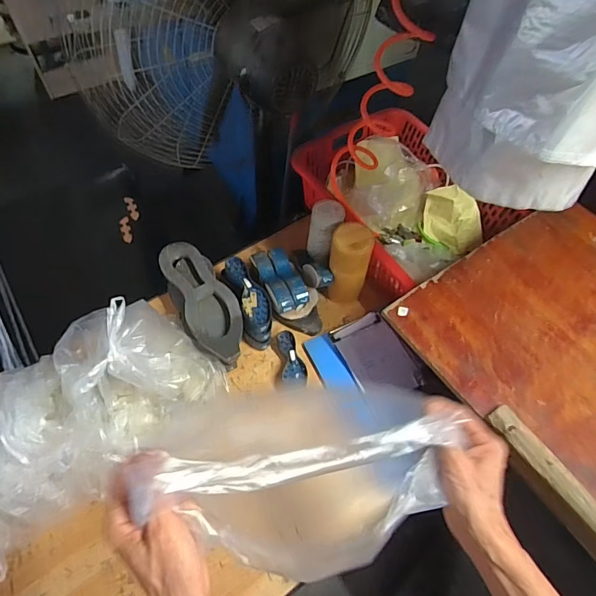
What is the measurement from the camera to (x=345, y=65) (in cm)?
106.7

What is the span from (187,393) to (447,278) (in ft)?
1.657

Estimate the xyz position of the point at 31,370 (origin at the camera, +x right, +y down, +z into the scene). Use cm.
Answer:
(-47.4, 12.7, 75.4)

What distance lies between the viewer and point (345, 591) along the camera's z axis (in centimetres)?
128.1

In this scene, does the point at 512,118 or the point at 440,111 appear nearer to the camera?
the point at 512,118

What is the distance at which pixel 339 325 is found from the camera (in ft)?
3.091

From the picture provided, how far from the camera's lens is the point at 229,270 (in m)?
0.886

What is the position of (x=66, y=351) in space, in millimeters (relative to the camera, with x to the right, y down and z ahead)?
(-402, 91, 736)

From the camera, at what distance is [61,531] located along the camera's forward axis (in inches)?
27.90

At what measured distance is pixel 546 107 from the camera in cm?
41.8

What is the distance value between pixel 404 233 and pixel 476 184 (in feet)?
1.564

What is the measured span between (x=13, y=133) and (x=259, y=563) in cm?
257.5

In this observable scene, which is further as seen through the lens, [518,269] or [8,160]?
[8,160]

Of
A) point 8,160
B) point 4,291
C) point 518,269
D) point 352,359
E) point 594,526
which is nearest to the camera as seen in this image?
point 594,526

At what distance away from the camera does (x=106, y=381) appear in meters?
0.751

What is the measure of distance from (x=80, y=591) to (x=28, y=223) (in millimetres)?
1333

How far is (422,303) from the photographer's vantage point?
724 millimetres

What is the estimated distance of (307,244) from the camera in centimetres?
94.7

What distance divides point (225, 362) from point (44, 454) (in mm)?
316

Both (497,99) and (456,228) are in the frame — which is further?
(456,228)

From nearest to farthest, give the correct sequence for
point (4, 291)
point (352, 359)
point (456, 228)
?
point (352, 359) < point (456, 228) < point (4, 291)

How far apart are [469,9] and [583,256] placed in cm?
50.9

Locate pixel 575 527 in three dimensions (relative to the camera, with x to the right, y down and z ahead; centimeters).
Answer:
(35.4, 29.1, 56.9)
